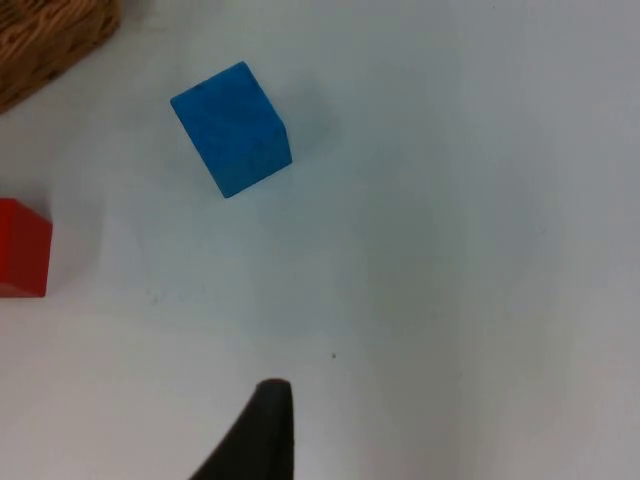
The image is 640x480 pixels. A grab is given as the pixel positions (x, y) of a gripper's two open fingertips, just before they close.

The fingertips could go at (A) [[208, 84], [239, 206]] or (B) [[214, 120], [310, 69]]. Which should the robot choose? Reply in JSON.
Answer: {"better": "A", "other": "finger_hits_object"}

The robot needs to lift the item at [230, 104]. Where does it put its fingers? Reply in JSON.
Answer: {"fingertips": [[183, 166], [287, 111]]}

